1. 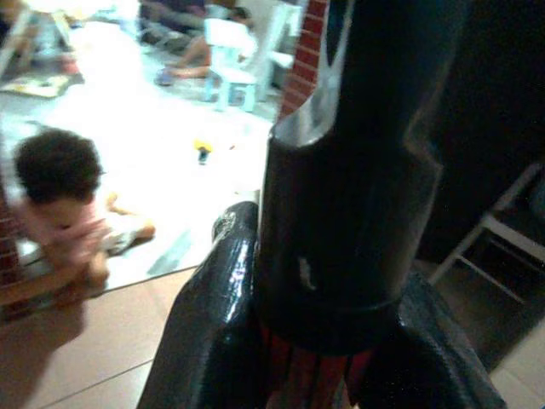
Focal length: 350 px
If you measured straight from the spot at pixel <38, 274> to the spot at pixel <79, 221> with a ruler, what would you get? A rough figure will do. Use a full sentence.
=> Taking depth into account, the spot at pixel <38, 274> and the spot at pixel <79, 221> are 0.24m apart.
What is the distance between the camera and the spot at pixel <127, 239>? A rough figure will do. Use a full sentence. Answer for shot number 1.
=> The camera is separated from the spot at pixel <127, 239> by 1.16m.
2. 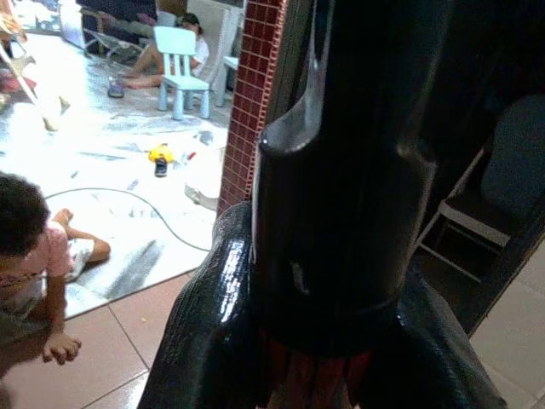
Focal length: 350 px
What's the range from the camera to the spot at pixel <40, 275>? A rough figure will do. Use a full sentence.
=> The camera's distance to the spot at pixel <40, 275> comes out to 0.90m.
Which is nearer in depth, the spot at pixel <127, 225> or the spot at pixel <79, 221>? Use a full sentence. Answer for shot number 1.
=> Measured from the camera, the closer of the spot at pixel <127, 225> and the spot at pixel <79, 221> is the spot at pixel <79, 221>.
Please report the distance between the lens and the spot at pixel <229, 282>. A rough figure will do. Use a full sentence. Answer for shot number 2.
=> From the look of it, the spot at pixel <229, 282> is 0.06m from the camera.
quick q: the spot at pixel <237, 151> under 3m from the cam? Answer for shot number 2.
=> yes
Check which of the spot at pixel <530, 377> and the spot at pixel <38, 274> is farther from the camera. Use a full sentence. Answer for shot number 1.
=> Seen from the camera, of the spot at pixel <530, 377> and the spot at pixel <38, 274> the further one is the spot at pixel <38, 274>.
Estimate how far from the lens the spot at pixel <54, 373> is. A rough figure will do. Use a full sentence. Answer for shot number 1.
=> The distance between the lens and the spot at pixel <54, 373> is 0.79m.
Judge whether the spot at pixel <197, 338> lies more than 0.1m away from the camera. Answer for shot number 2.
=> no
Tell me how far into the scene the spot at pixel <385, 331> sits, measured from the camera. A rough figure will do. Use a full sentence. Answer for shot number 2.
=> From the look of it, the spot at pixel <385, 331> is 0.06m from the camera.
